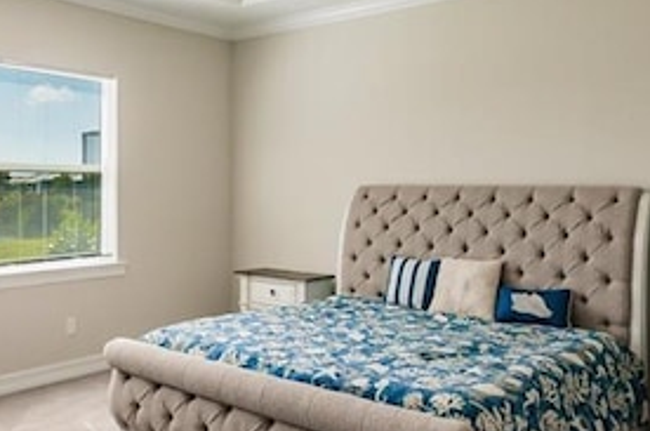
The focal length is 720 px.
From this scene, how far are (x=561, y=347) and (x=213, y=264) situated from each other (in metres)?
3.02

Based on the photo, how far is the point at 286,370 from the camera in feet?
9.46

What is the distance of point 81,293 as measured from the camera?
15.5 feet

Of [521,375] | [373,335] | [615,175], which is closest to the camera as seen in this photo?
[521,375]

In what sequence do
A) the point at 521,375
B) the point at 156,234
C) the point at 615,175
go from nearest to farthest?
1. the point at 521,375
2. the point at 615,175
3. the point at 156,234

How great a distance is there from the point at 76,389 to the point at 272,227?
1989 millimetres

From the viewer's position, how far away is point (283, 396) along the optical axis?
2.75 metres

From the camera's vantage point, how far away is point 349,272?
4.87m

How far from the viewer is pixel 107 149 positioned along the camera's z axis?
16.2 ft

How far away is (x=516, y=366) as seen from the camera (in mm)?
3044

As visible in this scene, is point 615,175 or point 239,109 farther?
point 239,109

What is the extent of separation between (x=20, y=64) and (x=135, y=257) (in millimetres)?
1601

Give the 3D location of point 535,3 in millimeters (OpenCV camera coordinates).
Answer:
(1211, -1267, 4539)

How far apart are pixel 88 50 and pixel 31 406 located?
2.32 meters

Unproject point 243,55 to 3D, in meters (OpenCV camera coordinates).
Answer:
(-0.68, -1.30, 5.80)

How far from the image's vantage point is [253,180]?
227 inches

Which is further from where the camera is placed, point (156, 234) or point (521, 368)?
point (156, 234)

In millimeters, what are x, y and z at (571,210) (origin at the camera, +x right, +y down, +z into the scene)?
(1306, -35, 4272)

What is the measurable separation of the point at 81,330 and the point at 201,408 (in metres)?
2.02

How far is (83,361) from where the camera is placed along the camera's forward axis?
4747 millimetres

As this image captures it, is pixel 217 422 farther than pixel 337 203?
No

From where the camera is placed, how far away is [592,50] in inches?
173

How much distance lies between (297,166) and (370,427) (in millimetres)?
3222
